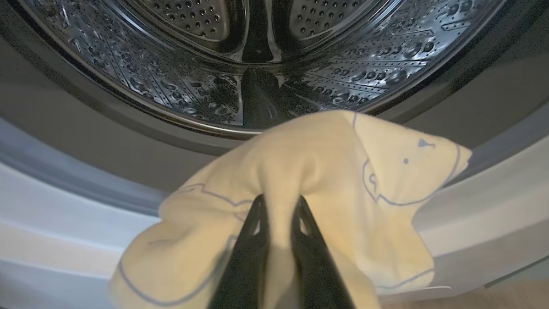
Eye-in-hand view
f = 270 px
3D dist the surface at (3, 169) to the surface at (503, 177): 30 cm
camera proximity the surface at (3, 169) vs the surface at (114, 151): the surface at (3, 169)
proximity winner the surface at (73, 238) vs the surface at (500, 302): the surface at (73, 238)
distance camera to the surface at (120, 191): 18 cm
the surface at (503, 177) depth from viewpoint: 17 cm
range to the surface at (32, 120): 15 cm
